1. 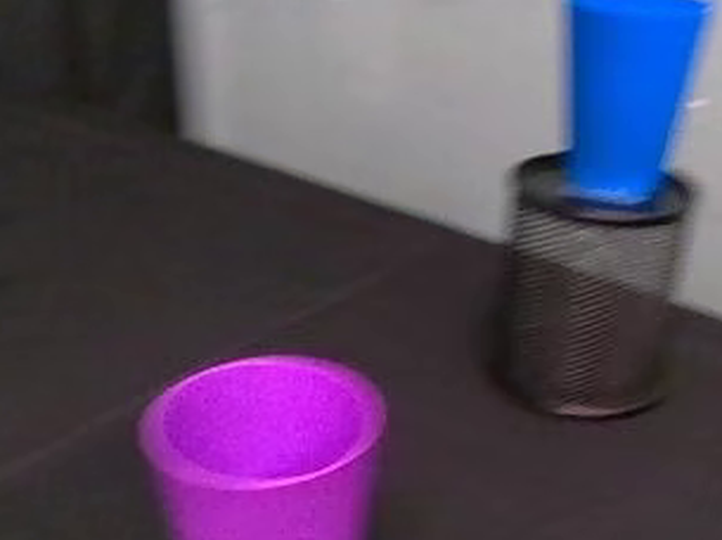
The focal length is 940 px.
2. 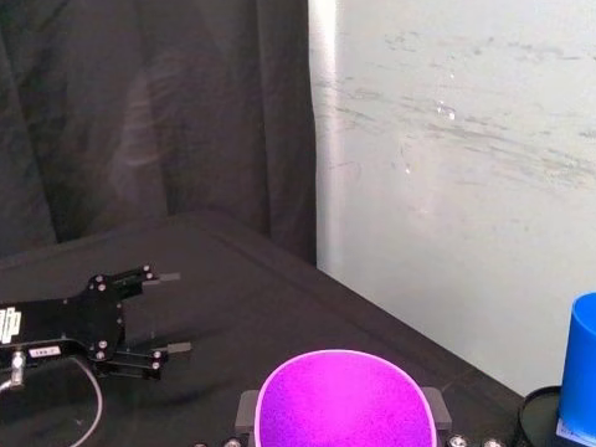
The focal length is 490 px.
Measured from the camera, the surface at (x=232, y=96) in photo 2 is 0.86 m away.
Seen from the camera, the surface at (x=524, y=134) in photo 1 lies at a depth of 0.87 m.
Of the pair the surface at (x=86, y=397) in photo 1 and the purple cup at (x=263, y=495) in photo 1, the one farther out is the surface at (x=86, y=397) in photo 1.
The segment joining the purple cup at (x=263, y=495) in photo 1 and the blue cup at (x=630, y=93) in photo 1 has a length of 0.23 m.
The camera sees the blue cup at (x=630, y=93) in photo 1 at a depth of 0.38 m.
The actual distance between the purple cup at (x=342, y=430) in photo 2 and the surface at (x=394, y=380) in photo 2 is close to 0.03 m.
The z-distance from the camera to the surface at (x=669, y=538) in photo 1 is 0.34 m.
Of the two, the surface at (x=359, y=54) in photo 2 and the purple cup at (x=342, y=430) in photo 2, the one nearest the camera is the purple cup at (x=342, y=430) in photo 2.
